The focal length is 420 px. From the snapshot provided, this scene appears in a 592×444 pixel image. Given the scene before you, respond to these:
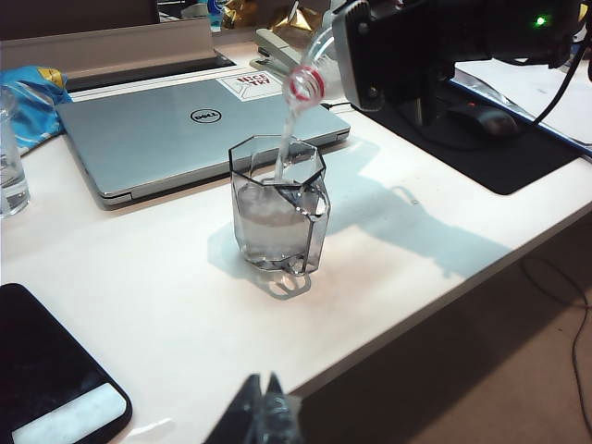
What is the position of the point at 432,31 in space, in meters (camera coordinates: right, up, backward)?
(0.096, 0.143, -0.315)

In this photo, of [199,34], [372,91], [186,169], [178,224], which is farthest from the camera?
[199,34]

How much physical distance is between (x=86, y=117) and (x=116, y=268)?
256mm

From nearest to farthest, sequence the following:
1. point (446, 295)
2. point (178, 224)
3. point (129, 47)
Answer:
point (446, 295) < point (178, 224) < point (129, 47)

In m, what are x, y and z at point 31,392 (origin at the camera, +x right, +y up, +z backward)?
(-0.177, -0.110, -0.274)

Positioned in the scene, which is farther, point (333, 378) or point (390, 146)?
point (390, 146)

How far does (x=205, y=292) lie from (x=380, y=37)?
246 mm

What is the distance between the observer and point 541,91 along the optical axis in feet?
2.469

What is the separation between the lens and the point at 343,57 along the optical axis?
1.032 feet

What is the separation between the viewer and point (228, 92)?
2.032 feet

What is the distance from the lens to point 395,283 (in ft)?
1.263

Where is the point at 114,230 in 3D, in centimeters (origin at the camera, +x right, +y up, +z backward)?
(-18.4, -0.7, -41.0)

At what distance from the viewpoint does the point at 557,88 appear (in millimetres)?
770

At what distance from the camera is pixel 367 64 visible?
0.315m

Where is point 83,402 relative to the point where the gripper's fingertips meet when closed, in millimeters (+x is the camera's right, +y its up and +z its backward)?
(-133, -78, -178)

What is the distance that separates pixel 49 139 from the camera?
527mm

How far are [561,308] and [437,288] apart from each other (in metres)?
1.270

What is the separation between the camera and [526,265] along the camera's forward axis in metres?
1.544

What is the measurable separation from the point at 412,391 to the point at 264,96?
892mm

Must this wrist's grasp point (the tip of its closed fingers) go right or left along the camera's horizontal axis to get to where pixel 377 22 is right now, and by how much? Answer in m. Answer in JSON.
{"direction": "right", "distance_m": 0.062}

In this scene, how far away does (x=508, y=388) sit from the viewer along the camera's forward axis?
1.162 metres

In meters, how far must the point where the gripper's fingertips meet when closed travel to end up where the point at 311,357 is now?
0.236

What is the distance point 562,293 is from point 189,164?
1.446 meters

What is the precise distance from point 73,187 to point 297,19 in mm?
504

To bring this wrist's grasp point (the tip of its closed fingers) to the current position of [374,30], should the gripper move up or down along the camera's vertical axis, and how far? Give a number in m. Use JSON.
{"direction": "up", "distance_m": 0.177}
